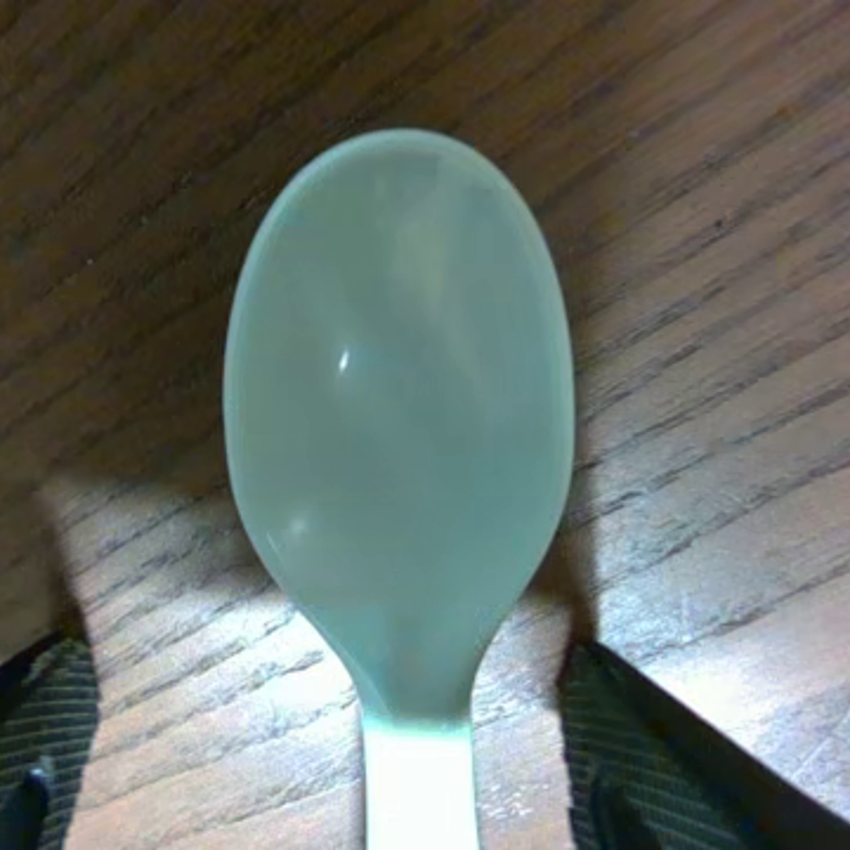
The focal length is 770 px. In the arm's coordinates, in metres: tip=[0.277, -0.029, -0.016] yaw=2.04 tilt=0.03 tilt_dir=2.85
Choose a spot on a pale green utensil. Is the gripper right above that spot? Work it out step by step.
Pale green utensil: pixel (357, 461)
Where the gripper would land: (314, 691)
Gap right in the image ≈ 0.003 m
Gap up in the image ≈ 0.038 m
Image right, in the arm's axes = (cos(yaw), sin(yaw)) = (cos(2.04), sin(2.04)) = (-0.452, 0.892)
Image up, in the arm's axes = (-sin(yaw), cos(yaw)) = (-0.892, -0.452)
Move = gap right × image right + gap up × image up = 0.003 × (-0.452, 0.892) + 0.038 × (-0.892, -0.452) = (-0.035, -0.015) m
Goal = tip + move = (0.277, -0.029) + (-0.035, -0.015) = (0.242, -0.044) m
Length of the move = √((-0.035)² + (-0.015)²) = 0.038 m
Lined up (within 0.02 m)? 0.038 ≥ 0.02, so no
